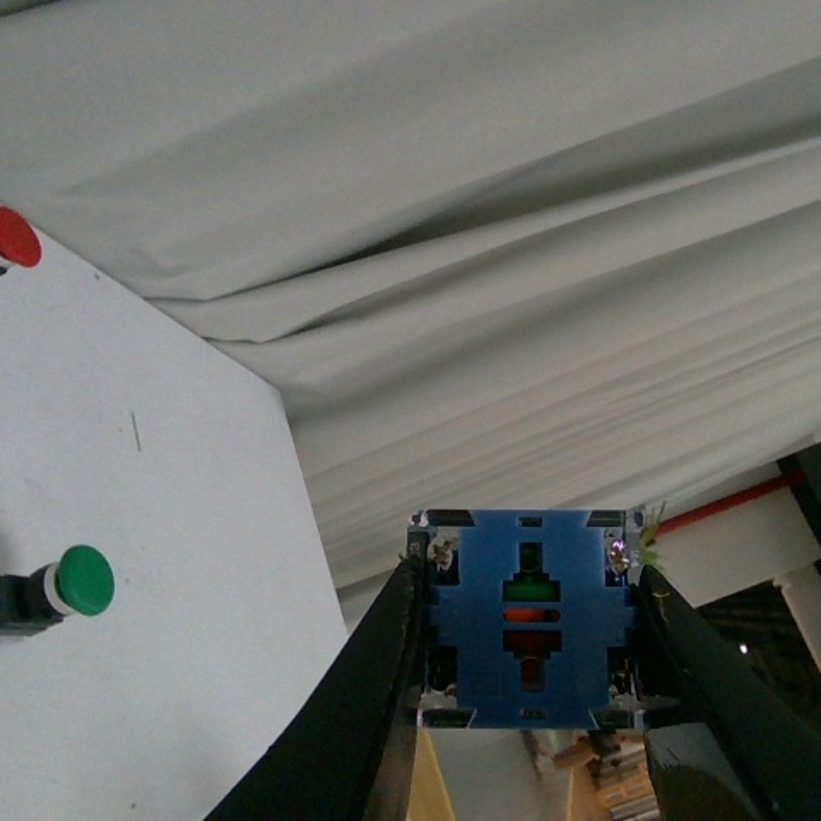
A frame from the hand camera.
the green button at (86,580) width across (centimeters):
2.8
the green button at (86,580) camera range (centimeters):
35.3
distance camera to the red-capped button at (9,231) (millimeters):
401
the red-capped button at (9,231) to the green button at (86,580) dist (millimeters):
214
